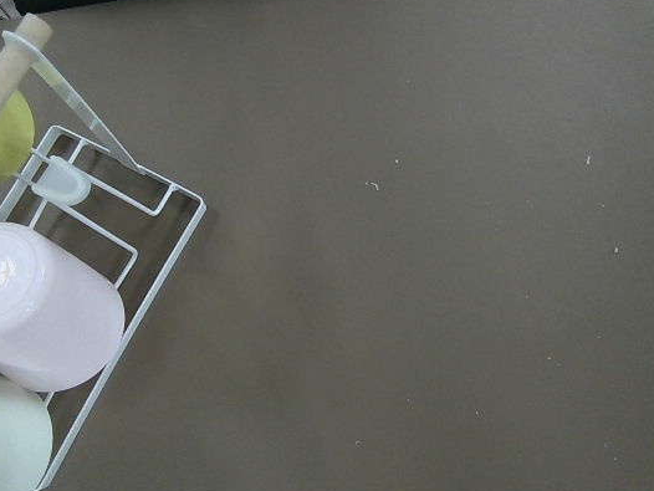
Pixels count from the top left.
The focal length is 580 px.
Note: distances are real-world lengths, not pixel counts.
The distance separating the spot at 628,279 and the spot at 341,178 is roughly 0.22 m.
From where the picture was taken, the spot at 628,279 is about 0.43 m away.
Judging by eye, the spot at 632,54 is 0.47 m from the camera.
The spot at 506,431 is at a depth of 0.40 m.
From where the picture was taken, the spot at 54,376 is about 0.30 m away.
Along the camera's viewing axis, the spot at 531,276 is 0.43 m out.
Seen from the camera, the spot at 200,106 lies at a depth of 0.45 m.
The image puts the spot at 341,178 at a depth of 0.44 m.
